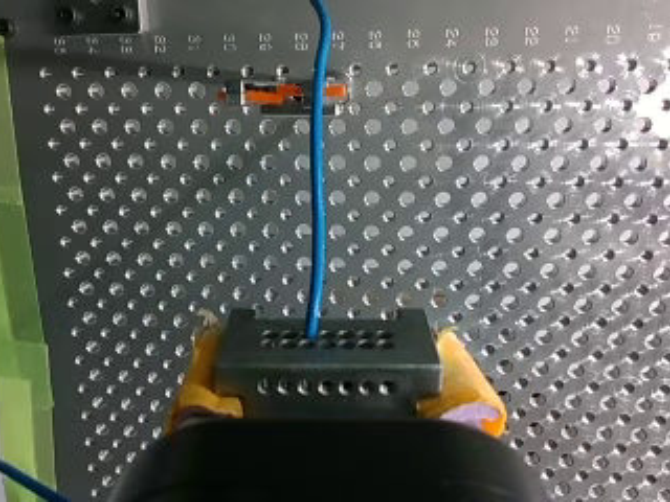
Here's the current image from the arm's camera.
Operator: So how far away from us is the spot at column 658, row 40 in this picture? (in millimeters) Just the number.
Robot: 326
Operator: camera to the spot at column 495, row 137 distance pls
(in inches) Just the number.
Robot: 13.6
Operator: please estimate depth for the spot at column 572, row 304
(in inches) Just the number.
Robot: 14.4
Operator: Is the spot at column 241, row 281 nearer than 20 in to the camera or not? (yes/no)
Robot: yes
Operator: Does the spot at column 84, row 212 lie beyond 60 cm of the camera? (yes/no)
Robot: no
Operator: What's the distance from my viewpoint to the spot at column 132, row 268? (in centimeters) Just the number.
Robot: 38.9
